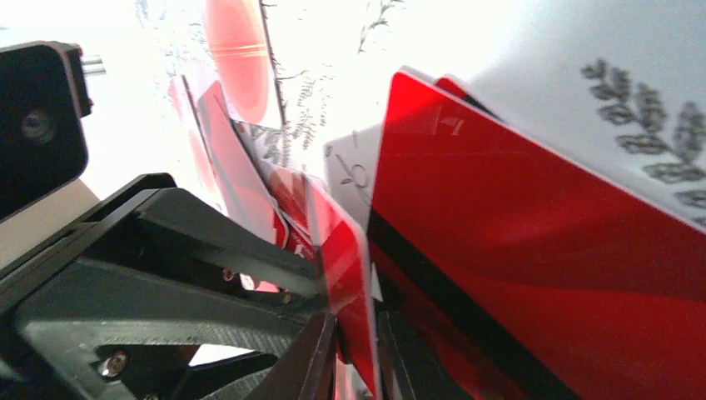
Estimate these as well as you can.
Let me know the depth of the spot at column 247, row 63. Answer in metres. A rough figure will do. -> 0.13
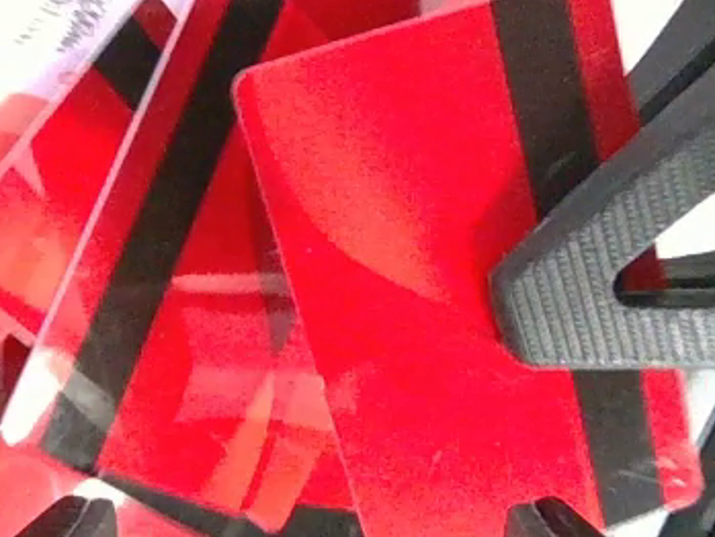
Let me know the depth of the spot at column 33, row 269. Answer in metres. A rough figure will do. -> 0.13
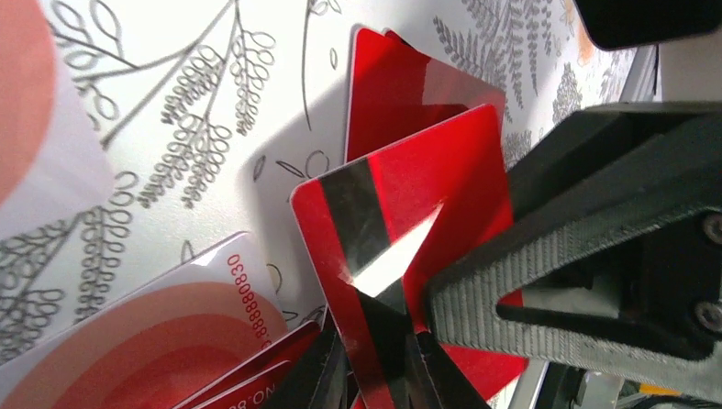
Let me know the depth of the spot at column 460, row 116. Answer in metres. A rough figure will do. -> 0.09
